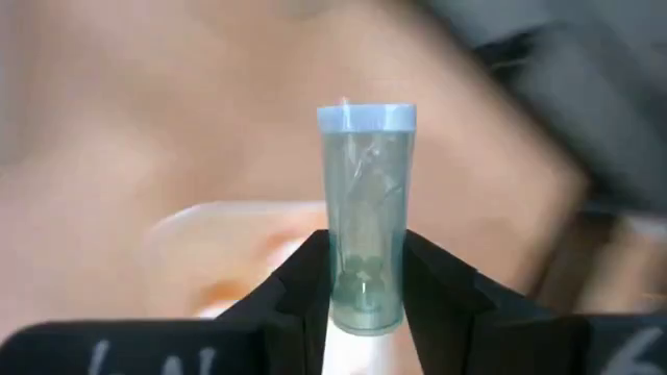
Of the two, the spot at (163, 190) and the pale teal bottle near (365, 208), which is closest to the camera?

That's the pale teal bottle near (365, 208).

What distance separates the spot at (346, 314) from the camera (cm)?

9.6 cm from the camera.

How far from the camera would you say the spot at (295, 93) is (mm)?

Somewhere near 294 mm.

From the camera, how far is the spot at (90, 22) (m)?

About 0.243 m from the camera.

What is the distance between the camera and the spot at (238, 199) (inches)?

10.9 in from the camera.

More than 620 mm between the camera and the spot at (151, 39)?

no

